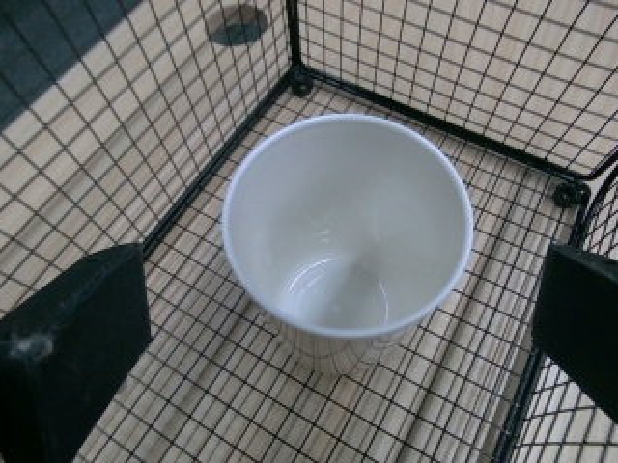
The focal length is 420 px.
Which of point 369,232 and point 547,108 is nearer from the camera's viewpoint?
point 369,232

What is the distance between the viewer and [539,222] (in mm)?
238

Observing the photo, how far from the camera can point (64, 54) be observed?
3.703ft

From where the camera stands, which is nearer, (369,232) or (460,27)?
(369,232)

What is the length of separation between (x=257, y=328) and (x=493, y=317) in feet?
0.397

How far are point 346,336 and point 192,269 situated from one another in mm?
148

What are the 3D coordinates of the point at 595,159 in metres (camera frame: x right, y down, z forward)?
(0.178, -0.045, 0.261)

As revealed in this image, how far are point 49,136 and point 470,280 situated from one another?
28.1 cm

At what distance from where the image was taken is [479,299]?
0.220 m

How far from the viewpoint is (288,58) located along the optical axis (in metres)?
0.288

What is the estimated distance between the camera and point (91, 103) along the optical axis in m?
0.292

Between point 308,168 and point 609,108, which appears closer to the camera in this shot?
point 308,168

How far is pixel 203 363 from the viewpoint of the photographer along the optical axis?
0.208 m

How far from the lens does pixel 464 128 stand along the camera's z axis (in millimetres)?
261

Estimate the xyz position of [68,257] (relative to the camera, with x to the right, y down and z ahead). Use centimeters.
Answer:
(-13.9, 1.5, 23.9)

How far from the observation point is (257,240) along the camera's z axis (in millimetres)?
157

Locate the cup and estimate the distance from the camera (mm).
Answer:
[348,232], 204 mm

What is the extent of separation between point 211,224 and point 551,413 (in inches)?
7.72

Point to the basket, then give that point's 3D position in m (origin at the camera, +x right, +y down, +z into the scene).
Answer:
(184, 193), at (-0.074, -0.022, 0.249)
